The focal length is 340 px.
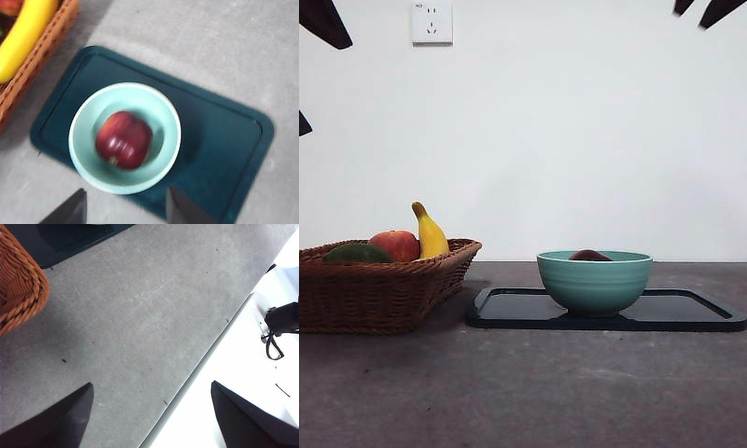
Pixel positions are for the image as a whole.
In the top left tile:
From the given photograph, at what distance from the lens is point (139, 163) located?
369mm

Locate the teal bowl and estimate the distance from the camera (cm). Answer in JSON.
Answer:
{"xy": [164, 151], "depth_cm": 37.3}

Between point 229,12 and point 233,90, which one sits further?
point 229,12

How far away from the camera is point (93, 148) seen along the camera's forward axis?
15.46 inches

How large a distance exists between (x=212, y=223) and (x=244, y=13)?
0.412m

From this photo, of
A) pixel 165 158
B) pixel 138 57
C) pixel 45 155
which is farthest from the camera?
pixel 138 57

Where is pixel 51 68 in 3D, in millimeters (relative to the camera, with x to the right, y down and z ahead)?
(-135, -60, 459)

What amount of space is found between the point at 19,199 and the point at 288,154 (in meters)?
0.320

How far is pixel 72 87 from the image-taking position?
44.4cm

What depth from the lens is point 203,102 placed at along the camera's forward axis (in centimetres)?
42.0

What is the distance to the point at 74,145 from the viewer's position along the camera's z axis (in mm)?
364

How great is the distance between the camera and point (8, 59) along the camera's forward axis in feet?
1.340

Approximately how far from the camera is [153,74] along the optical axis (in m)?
0.437

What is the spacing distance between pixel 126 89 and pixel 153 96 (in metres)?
0.033

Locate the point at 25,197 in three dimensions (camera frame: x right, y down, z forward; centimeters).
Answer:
(-15.2, 10.5, 40.2)

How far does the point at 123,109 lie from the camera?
1.308 ft

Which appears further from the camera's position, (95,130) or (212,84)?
(212,84)

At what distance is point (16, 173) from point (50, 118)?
8.2 centimetres
